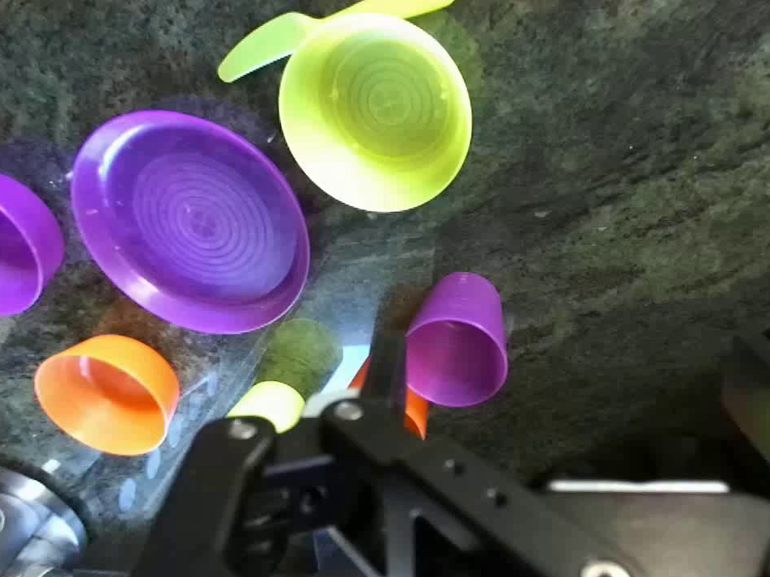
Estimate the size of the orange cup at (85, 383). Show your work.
Actual span ≈ 12.0 cm
Endpoints: (39, 367), (172, 414)
Span in pixels = √((172 - 39)² + (414 - 367)²) = 141 px
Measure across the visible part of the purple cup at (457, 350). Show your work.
Actual span ≈ 9.9 cm
Endpoints: (457, 273), (457, 406)
Span in pixels = 406 - 273 = 133 px
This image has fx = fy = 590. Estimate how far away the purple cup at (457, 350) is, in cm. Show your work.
Depth = focal length · actual span / span in pixels = 590 · 9.9 / 133 = 43.9 cm
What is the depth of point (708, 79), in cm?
37.0
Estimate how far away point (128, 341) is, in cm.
53.5
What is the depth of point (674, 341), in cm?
47.4
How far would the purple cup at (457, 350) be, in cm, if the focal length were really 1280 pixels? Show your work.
Depth = focal length · actual span / span in pixels = 1280 · 9.9 / 133 = 95.3 cm
